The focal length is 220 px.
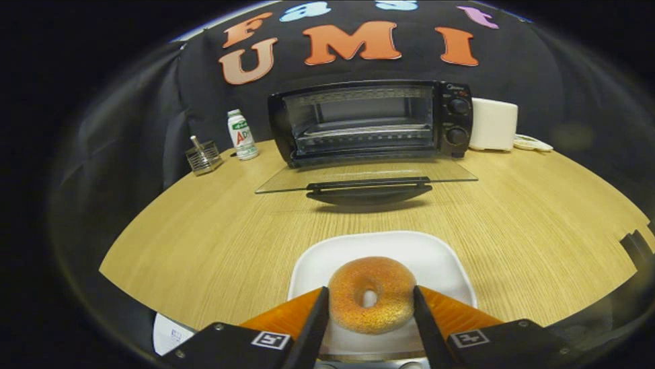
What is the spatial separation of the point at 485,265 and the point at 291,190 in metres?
0.300

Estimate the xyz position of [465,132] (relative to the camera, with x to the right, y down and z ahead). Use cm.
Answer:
(23.2, -11.5, 32.1)

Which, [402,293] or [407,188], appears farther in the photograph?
[407,188]

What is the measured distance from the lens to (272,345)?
0.062m

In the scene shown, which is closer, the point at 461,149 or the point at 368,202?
the point at 368,202

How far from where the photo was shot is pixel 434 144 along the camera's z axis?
361 millimetres

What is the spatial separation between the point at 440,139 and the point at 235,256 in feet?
1.260

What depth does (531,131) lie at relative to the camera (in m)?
0.630

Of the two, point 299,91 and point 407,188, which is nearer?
point 407,188

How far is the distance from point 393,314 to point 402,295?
0.018 metres

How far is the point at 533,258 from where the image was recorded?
5.06 inches

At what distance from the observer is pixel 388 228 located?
0.228m

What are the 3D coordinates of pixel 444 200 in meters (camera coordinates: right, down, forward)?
(0.146, 0.021, 0.248)

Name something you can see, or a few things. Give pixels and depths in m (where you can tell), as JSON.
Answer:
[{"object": "wire holder", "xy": [203, 156]}, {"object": "white box", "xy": [493, 123], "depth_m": 0.356}, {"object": "black toaster oven", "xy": [456, 116], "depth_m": 0.314}, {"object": "white plate", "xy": [436, 260], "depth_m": 0.166}, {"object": "small white bottle", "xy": [241, 135], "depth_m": 0.587}, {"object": "wire rack", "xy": [366, 132]}]

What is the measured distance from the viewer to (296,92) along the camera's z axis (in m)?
0.356

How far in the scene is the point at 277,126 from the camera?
1.287ft

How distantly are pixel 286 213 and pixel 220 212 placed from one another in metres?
0.151

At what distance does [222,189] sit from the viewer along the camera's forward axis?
464 millimetres
